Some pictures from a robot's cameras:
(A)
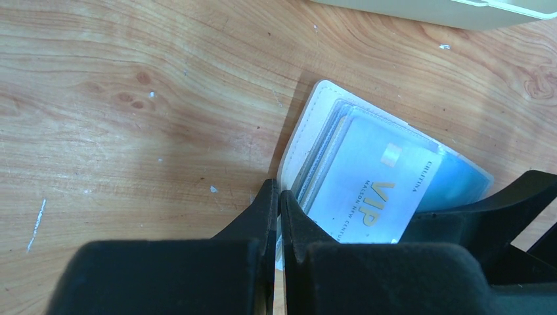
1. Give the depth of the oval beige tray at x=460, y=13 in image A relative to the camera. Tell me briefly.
About 15.1 cm.
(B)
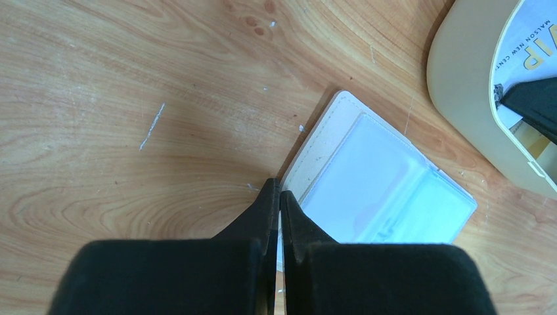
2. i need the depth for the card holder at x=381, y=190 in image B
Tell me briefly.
About 17.3 cm from the camera.
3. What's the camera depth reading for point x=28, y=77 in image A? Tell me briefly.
That's 10.3 cm.
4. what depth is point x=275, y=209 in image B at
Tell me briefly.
11.9 cm.
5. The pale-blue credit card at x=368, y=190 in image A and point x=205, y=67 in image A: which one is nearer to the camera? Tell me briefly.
Should be point x=205, y=67 in image A.
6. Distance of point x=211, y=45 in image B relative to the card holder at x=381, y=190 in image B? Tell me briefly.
Around 12.5 cm.
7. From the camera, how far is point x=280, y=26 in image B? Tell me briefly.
Estimated at 12.8 cm.
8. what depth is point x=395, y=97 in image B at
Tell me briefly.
16.6 cm or so.
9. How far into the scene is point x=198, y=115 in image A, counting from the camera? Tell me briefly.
About 13.0 cm from the camera.
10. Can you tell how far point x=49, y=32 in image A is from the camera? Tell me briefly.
I'd estimate 10.3 cm.
